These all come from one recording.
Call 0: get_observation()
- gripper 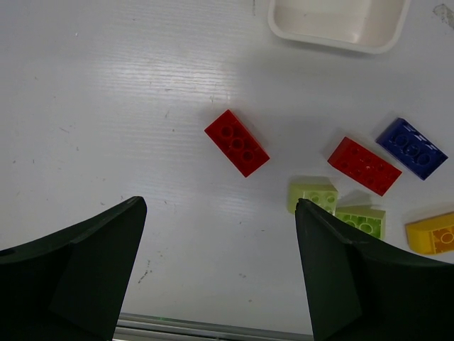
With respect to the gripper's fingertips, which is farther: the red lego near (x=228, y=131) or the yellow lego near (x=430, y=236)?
the yellow lego

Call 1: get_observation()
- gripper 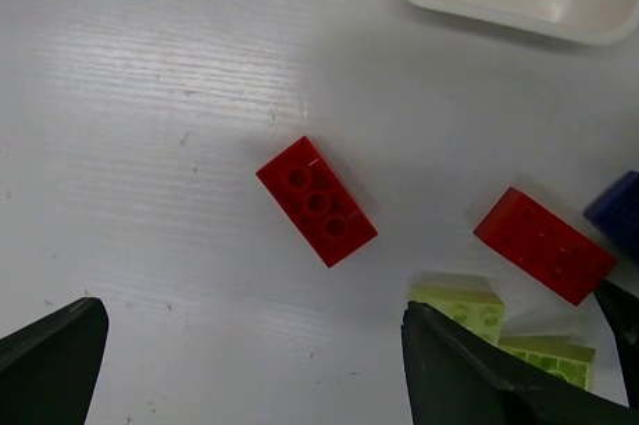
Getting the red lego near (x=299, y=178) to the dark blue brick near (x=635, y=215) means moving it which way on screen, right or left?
right

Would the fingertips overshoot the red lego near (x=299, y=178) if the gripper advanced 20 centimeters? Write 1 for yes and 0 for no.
1

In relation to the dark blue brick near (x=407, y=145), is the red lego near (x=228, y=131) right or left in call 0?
left

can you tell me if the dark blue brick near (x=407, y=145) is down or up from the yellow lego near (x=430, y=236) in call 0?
up

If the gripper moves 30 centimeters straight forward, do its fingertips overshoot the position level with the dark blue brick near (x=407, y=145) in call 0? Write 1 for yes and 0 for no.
1

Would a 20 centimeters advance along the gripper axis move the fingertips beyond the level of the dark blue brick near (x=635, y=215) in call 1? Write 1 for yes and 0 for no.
1

